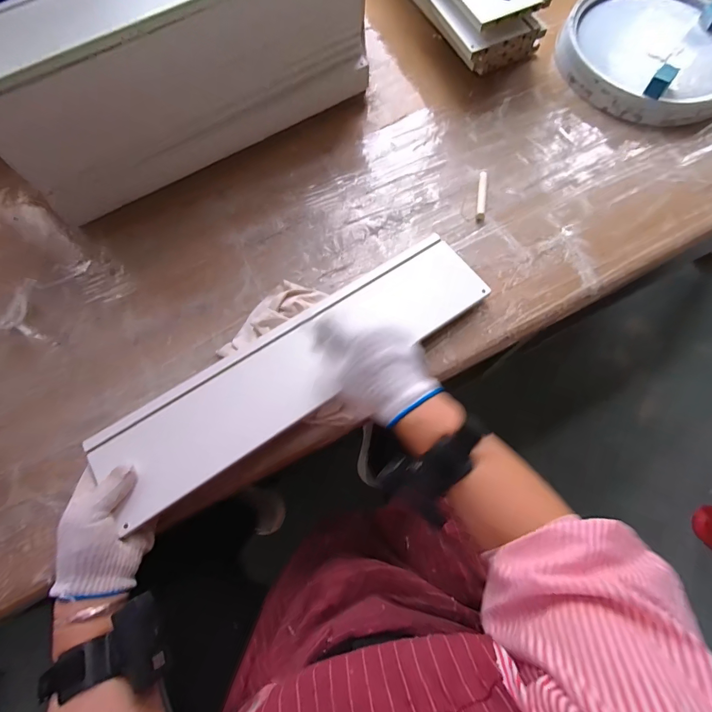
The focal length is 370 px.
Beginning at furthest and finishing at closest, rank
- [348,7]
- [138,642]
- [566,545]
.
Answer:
[348,7] → [138,642] → [566,545]

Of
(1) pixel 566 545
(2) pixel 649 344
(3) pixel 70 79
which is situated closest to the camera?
(1) pixel 566 545

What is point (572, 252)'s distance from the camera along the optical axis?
531 millimetres

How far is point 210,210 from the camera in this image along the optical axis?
0.570 metres

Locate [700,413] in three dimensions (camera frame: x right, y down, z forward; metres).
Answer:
(1.233, 0.205, 1.325)

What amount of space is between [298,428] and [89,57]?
19.02 inches

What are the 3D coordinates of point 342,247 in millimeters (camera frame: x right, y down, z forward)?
(-19, -160, 544)

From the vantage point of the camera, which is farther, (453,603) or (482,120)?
(482,120)

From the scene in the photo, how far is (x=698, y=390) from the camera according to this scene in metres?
1.340

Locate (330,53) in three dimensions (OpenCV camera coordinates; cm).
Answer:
(-3.9, -46.7, 57.3)

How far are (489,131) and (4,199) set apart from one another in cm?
78.4

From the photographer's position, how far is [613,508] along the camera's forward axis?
3.828ft

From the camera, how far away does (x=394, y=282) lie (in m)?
0.500

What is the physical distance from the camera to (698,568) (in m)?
1.097

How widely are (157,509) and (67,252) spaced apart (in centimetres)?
42.1

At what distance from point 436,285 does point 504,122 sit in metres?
0.334

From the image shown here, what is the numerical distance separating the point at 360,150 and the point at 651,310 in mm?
1271

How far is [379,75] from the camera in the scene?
2.111 feet

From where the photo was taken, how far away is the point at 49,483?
45.5cm

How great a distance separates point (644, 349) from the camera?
4.571 feet

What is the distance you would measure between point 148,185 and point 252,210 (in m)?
0.167

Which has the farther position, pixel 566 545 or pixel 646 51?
pixel 646 51

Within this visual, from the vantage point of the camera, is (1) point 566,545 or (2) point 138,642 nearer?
(1) point 566,545
